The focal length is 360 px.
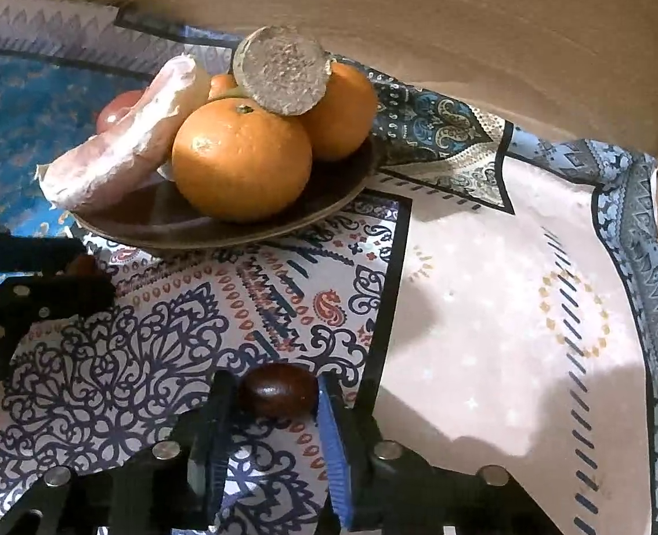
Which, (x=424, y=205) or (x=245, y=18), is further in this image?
(x=245, y=18)

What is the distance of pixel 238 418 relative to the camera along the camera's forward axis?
115 millimetres

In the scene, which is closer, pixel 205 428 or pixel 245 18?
pixel 205 428

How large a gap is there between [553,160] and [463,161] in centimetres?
7.6

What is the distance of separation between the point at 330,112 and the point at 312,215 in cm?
5.6

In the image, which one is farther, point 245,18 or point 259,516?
point 245,18

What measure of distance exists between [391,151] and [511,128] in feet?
0.319

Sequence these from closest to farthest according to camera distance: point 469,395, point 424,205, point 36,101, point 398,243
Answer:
point 469,395
point 398,243
point 424,205
point 36,101

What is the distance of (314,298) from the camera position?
0.508 ft

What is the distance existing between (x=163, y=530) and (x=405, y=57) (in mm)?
323

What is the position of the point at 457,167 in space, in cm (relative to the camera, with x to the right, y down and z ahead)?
(10.2, -7.9, 26.2)

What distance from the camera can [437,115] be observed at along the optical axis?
0.256m

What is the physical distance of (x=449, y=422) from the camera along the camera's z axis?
12.2 centimetres

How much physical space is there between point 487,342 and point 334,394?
0.083 meters

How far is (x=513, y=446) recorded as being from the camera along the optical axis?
4.52 inches

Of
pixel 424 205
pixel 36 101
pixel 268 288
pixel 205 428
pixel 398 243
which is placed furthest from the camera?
pixel 36 101

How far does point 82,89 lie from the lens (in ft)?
0.771

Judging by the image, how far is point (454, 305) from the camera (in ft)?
0.527

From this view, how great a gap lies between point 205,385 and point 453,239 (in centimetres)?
14.6

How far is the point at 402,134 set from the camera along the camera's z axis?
0.279m

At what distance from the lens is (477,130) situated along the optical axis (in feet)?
0.811

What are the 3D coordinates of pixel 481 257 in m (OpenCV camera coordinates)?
(0.083, -0.007, 0.184)

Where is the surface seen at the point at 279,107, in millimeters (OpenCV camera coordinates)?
(-16, -59, 122)
